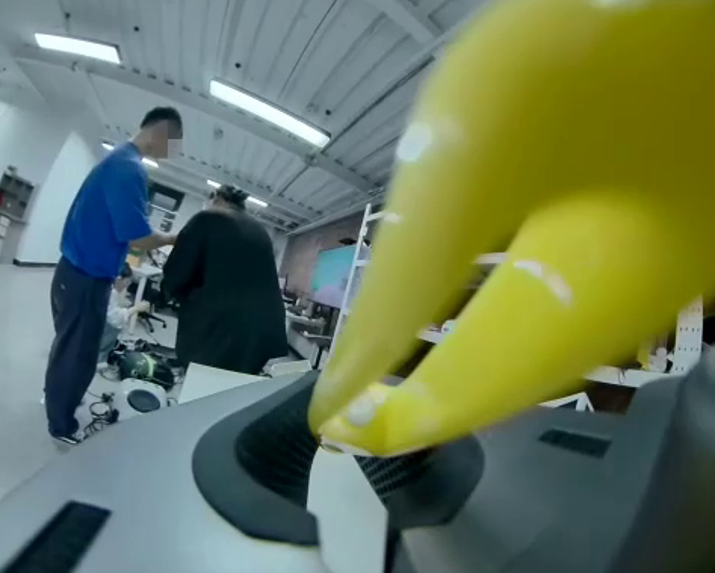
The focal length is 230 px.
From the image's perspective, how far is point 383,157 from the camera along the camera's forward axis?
99.85 inches

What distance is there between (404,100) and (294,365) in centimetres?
263.4

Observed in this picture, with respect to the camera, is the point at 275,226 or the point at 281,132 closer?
the point at 281,132

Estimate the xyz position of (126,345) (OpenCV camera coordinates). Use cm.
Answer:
(-180.9, 54.4, 128.1)

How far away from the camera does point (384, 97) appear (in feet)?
5.402

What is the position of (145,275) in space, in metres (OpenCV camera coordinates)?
(-2.279, -0.049, 1.867)

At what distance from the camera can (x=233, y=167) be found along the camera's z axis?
3.350 metres

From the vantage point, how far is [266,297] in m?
0.880

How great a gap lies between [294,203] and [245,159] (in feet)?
4.908

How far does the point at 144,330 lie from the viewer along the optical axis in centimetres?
207.2

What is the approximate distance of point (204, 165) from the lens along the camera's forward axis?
3323 mm

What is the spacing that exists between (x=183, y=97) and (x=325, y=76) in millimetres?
1697

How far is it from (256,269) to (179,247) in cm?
31.9

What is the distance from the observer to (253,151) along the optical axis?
281.8 centimetres

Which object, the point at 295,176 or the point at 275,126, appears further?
the point at 295,176

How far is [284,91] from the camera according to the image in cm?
166.3

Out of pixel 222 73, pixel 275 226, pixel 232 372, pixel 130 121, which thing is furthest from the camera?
pixel 275 226

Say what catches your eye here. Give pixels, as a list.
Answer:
- yellow handle (550, 179)
